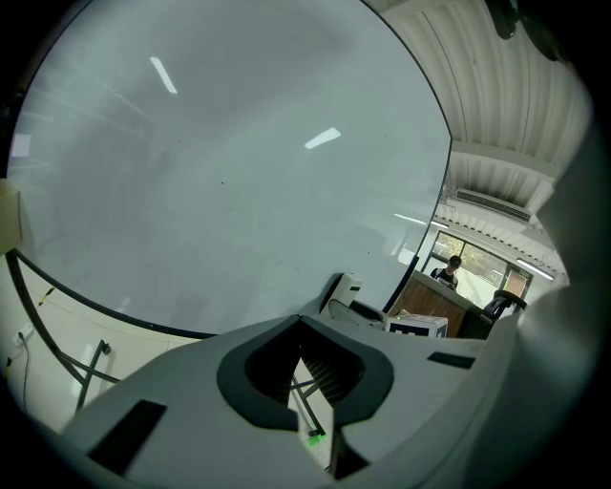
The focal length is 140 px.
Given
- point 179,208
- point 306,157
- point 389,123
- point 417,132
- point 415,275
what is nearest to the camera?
point 179,208

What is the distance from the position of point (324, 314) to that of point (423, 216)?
0.459 m

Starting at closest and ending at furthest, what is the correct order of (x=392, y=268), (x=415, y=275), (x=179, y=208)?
1. (x=179, y=208)
2. (x=392, y=268)
3. (x=415, y=275)

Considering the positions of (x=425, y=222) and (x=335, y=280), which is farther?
(x=425, y=222)

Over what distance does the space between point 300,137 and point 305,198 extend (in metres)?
0.089

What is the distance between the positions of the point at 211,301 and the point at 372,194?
1.169 feet

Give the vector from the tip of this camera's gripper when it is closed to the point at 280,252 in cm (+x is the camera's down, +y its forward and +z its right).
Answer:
(-3.2, 11.8, -4.1)

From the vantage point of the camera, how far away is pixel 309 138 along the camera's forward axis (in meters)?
0.183

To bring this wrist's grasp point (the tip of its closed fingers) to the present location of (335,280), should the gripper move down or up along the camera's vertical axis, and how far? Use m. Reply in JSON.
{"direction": "down", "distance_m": 0.038}

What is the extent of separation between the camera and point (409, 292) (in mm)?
1204

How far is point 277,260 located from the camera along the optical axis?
0.756 feet

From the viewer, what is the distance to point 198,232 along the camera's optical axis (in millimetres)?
166

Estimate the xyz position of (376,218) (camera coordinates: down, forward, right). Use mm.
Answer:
(-47, 300, 168)

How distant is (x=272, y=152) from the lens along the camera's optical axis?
0.171 meters

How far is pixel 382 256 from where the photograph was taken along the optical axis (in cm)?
36.4

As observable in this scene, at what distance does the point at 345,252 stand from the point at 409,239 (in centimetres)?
28.5

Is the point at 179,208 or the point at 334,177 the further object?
the point at 334,177

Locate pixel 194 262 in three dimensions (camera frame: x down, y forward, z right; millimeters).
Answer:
(32, 175, -149)

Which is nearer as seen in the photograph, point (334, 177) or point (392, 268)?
point (334, 177)

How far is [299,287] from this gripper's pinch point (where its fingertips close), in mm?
166

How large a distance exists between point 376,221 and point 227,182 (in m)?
0.297

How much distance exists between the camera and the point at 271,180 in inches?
7.24

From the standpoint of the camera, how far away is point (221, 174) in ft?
0.510

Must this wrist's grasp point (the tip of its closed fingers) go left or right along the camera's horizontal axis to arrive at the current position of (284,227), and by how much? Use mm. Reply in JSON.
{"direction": "left", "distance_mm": 32}

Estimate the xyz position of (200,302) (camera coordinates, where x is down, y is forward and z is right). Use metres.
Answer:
(0.102, 0.196, -0.163)

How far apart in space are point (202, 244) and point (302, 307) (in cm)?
23.0

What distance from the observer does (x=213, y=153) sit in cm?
14.3
